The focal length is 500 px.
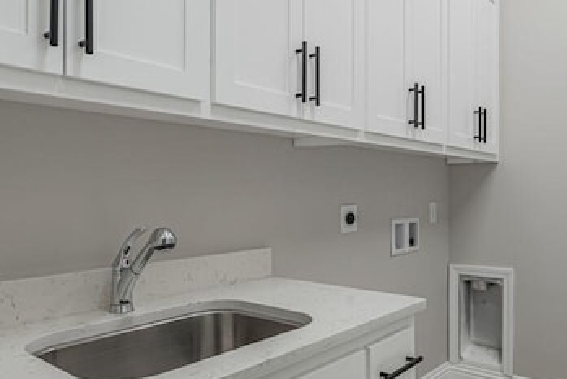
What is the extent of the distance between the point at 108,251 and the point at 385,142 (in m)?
0.97

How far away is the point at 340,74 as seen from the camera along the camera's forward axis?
1.53 m

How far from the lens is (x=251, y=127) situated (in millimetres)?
1332

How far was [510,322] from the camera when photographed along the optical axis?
2.62 m

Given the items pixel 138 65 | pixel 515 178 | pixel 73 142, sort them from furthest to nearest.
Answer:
pixel 515 178 > pixel 73 142 > pixel 138 65

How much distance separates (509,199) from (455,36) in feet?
3.19

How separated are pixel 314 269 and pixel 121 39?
1195mm

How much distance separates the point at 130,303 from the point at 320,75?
793 mm

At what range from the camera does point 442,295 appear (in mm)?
2802

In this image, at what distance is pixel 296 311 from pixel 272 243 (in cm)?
55

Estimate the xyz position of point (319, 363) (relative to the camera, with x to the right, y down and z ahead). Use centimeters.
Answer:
(8, 37, 106)

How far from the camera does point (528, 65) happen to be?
2568 millimetres

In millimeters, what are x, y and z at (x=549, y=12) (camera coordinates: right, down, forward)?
(1398, -928, 2491)

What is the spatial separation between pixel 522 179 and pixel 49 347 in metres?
2.34

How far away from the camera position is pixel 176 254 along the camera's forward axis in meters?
1.48

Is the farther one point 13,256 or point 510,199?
point 510,199

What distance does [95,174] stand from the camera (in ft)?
4.35

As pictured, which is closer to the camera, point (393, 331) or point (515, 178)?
point (393, 331)

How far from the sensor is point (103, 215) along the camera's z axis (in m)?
1.34

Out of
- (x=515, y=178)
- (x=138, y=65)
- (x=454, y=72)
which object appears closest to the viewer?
(x=138, y=65)

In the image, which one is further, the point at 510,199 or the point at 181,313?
the point at 510,199

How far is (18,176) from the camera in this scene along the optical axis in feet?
3.93

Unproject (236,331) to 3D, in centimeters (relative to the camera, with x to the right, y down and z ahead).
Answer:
(-12, 38, 138)
